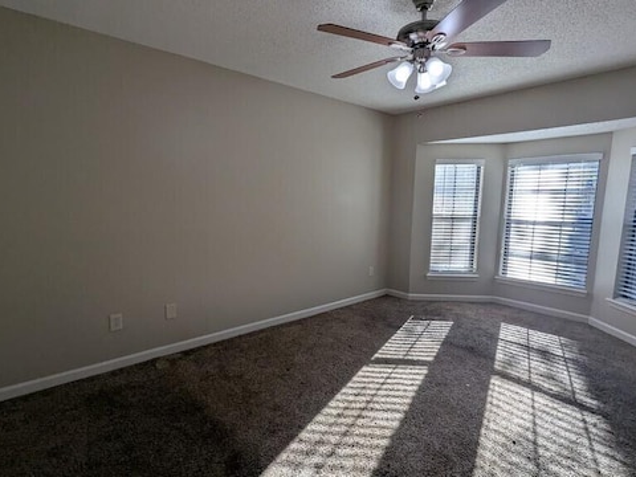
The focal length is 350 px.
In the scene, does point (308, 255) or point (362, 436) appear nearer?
point (362, 436)

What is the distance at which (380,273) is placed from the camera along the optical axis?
483cm

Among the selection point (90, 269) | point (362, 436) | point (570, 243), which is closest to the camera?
point (362, 436)

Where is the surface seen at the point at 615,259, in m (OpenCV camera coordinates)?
(3.00, 0.21, 3.59)

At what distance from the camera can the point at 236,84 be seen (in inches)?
121

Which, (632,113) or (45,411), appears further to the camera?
(632,113)

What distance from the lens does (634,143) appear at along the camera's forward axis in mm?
3398

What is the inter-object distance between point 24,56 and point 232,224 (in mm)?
1789

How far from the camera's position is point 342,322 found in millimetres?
3777

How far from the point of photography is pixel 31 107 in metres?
2.17

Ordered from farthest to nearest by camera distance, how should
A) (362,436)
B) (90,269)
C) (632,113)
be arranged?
(632,113), (90,269), (362,436)

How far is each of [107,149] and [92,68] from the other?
540mm

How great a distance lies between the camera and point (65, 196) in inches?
91.8

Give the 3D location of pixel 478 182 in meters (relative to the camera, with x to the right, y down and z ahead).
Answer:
(2.06, -0.72, 4.54)

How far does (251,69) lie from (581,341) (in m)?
3.98

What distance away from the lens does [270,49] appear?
2617mm

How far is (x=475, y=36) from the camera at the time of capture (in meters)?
2.42

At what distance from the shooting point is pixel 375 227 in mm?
4649

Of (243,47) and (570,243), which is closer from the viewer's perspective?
(243,47)

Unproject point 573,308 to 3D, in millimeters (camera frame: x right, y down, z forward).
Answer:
(2899, 794, 4040)

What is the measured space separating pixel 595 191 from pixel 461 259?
5.20 feet

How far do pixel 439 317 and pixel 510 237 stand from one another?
1493 millimetres

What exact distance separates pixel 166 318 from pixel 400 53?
2.84 metres
